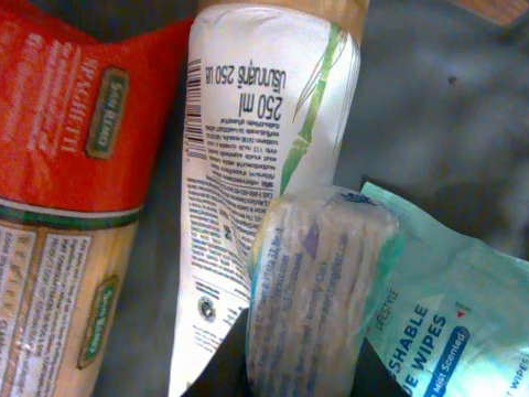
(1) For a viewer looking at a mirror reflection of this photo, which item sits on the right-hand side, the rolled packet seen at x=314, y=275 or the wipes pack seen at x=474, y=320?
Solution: The rolled packet.
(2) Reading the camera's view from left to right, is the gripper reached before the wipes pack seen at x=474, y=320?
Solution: Yes.
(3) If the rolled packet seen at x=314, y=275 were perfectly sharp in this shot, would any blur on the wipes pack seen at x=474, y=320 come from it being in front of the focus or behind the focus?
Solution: Behind the focus.
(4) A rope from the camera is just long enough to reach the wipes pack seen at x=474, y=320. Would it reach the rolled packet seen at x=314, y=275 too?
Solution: Yes.
